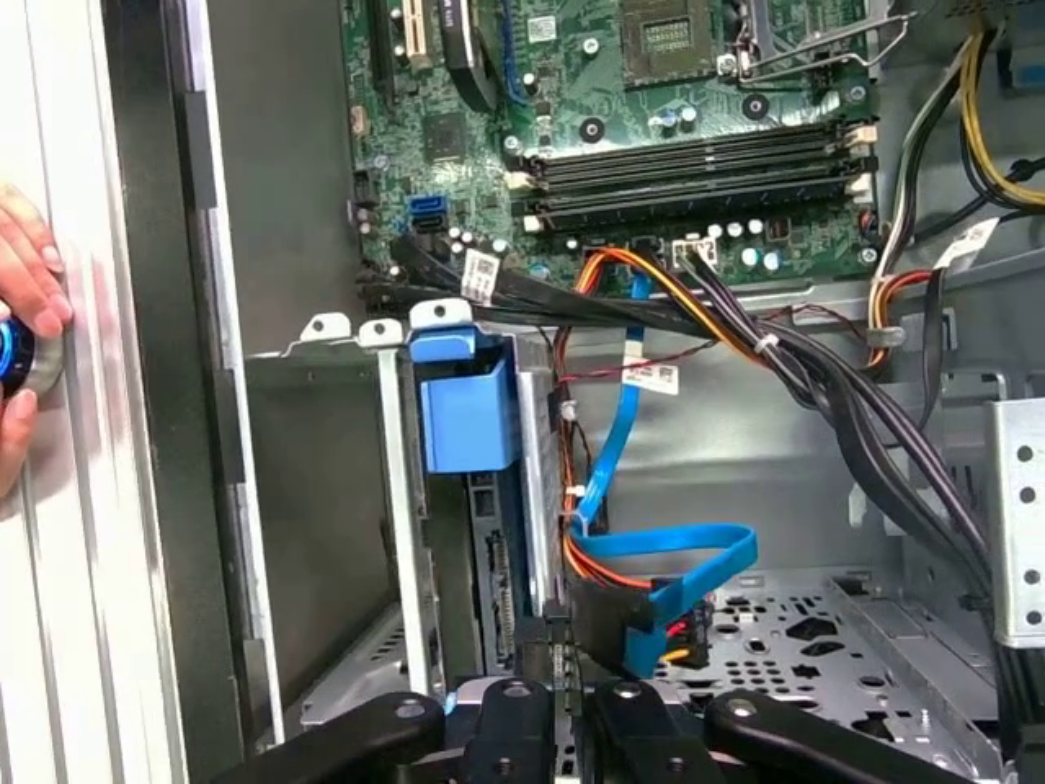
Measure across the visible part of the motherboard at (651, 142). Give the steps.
Real size ≈ 24.1 cm
Opposite edges: (353, 142), (872, 142)
Size in the image = 872 − 353 = 519 px
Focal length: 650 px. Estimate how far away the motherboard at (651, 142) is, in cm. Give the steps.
Distance from the camera = focal length × real size / size in the image = 650 × 24.1 / 519 = 30.2 cm
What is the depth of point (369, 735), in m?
0.099
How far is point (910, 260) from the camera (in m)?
0.293
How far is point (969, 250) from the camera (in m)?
0.218
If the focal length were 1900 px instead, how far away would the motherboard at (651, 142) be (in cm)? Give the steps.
Distance from the camera = focal length × real size / size in the image = 1900 × 24.1 / 519 = 88.2 cm
